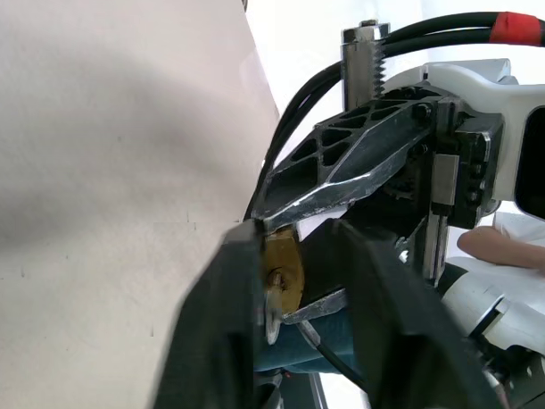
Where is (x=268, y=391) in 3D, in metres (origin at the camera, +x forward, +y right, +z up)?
(0.072, -0.001, -0.039)

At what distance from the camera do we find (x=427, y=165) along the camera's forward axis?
0.130 metres

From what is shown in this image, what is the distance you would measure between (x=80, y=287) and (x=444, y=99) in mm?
186

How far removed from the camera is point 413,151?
0.420 ft

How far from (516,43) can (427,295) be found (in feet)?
0.351

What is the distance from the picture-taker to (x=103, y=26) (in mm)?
229

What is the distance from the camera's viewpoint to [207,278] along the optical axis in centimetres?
7.2

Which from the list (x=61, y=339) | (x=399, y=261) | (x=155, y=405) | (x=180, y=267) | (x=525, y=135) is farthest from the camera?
(x=180, y=267)

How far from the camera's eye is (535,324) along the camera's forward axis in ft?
0.839

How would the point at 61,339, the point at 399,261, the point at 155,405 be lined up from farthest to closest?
1. the point at 61,339
2. the point at 399,261
3. the point at 155,405

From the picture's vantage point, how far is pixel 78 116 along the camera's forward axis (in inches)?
7.75

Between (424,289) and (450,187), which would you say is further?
(450,187)

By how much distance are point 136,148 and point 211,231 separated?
10.8cm

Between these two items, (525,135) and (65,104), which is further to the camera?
(65,104)

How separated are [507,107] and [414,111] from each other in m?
0.037

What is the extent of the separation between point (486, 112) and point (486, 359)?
21.6cm

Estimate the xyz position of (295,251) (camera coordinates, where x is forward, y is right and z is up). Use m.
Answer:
(0.090, 0.006, -0.012)

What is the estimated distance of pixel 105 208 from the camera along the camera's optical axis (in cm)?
20.4

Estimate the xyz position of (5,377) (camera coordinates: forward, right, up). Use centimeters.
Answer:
(13.8, -10.7, -7.0)

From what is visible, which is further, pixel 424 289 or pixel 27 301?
pixel 27 301

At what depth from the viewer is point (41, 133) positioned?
17.3 centimetres

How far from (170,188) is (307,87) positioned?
0.482 ft

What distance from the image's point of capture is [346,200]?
0.326 feet
